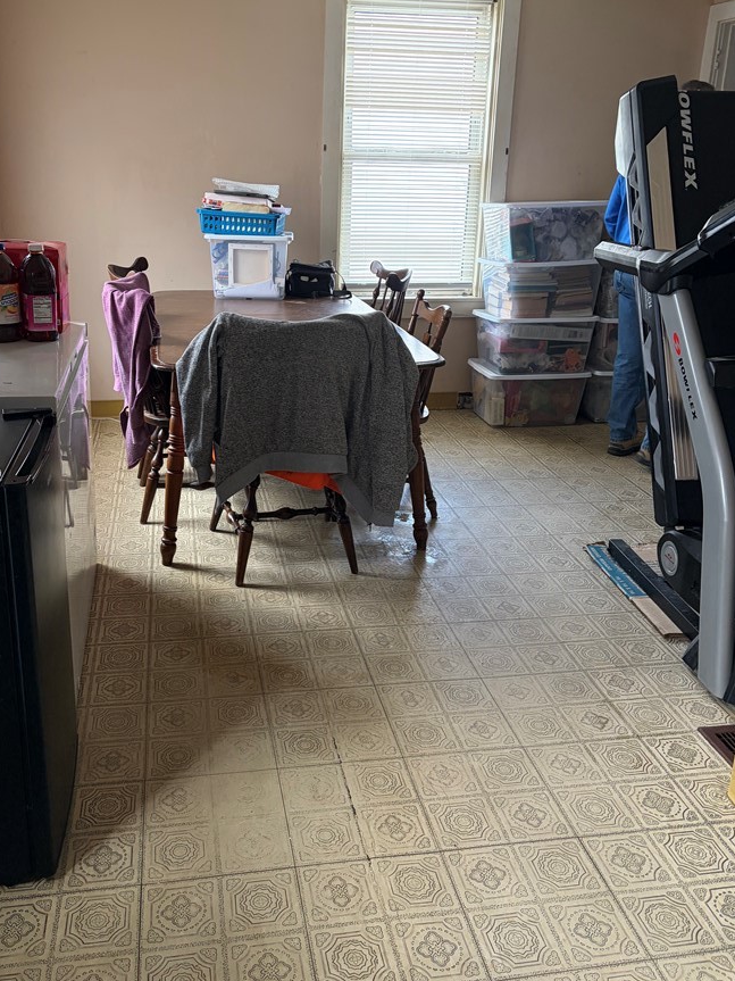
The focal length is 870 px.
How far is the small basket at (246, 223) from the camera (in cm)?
405.8
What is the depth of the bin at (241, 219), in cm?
405.8
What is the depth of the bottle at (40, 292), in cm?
257.2
